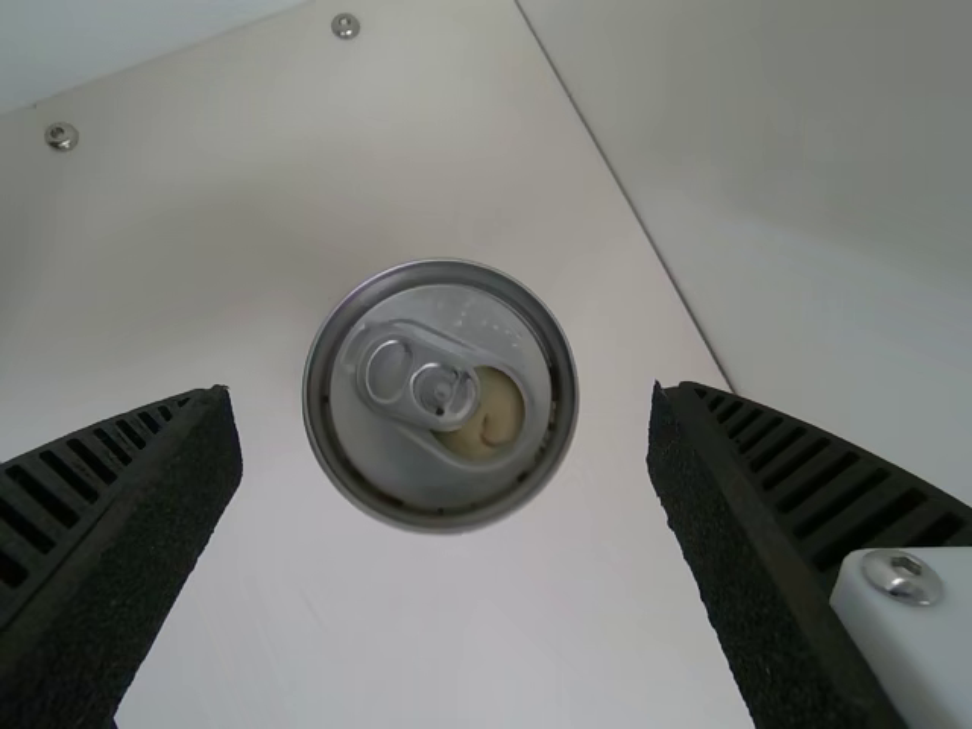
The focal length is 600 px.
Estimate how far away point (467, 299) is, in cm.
27.2
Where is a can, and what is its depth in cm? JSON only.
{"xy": [441, 375], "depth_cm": 26.5}
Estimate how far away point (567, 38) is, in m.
0.275
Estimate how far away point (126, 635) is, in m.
0.076
